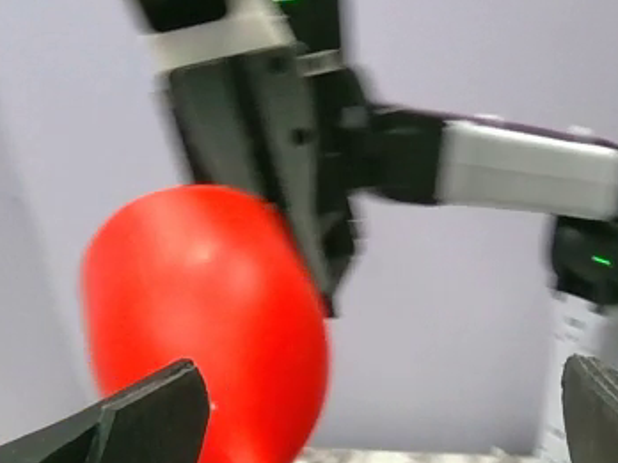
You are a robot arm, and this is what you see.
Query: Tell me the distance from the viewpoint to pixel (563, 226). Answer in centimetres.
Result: I'd say 56.6 cm.
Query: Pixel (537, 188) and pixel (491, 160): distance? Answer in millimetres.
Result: Estimated: 52 mm.
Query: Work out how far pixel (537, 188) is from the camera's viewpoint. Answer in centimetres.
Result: That's 48.7 cm.
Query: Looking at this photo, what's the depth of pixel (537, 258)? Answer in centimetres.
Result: Roughly 85.6 cm.
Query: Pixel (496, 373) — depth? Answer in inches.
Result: Pixel (496, 373) sits about 36.5 in away.
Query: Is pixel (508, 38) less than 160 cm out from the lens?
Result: yes
